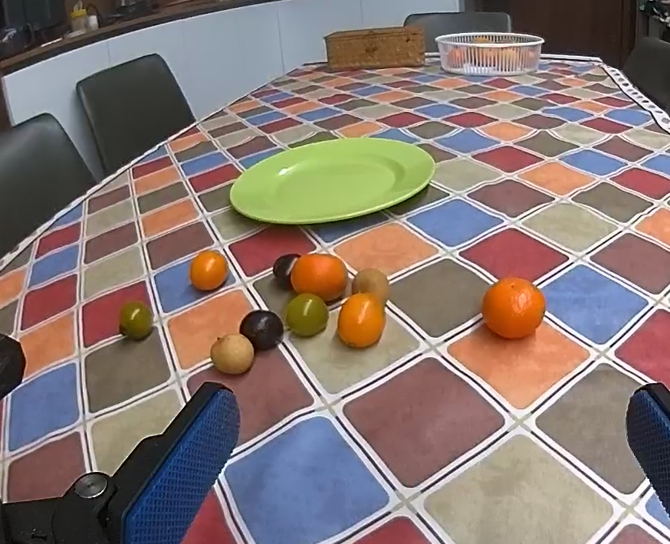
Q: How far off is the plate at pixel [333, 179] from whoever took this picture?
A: around 51.3cm
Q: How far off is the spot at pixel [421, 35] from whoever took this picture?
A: around 104.3cm
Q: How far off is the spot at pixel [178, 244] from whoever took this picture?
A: around 45.1cm
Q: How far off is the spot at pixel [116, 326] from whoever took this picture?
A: around 35.3cm
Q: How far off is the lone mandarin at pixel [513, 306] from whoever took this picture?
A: around 26.1cm
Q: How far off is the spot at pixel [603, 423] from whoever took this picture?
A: around 20.9cm
